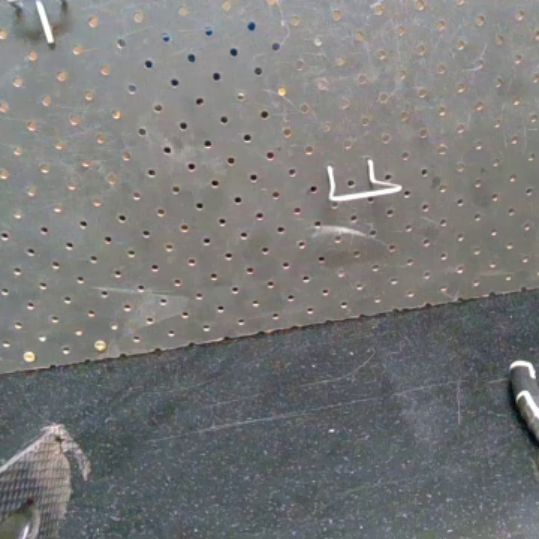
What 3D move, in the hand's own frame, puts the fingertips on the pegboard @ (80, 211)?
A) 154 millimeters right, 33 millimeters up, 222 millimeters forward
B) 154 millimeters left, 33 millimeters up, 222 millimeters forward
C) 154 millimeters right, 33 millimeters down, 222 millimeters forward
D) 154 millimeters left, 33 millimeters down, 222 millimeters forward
D

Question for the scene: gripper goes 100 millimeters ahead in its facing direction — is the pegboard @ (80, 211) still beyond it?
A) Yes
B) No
A

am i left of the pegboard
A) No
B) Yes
A

